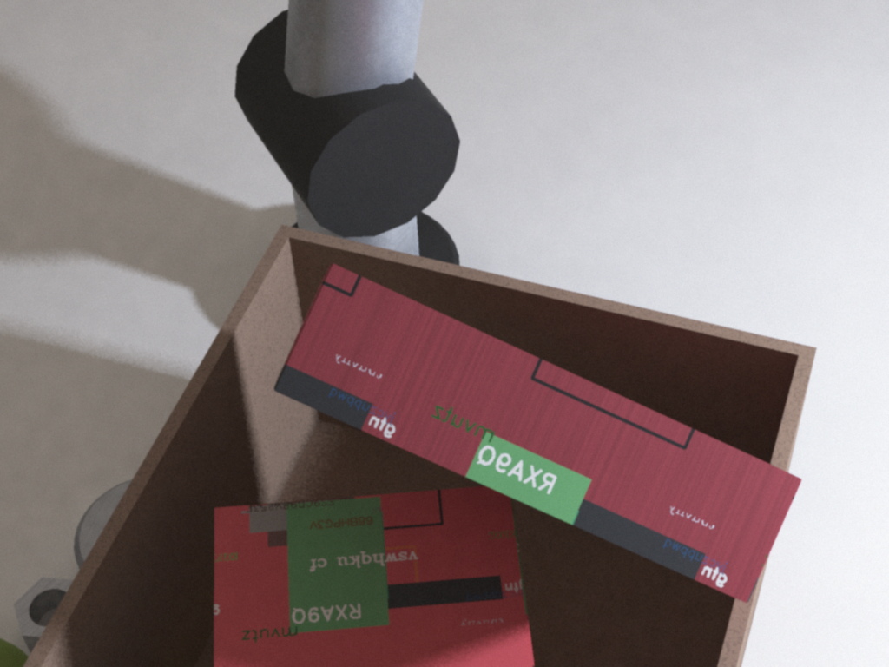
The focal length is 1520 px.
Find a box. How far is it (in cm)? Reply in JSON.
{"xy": [536, 432], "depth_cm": 60.8}
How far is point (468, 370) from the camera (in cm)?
60.5
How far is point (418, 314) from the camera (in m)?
0.603
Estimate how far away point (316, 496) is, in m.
0.936
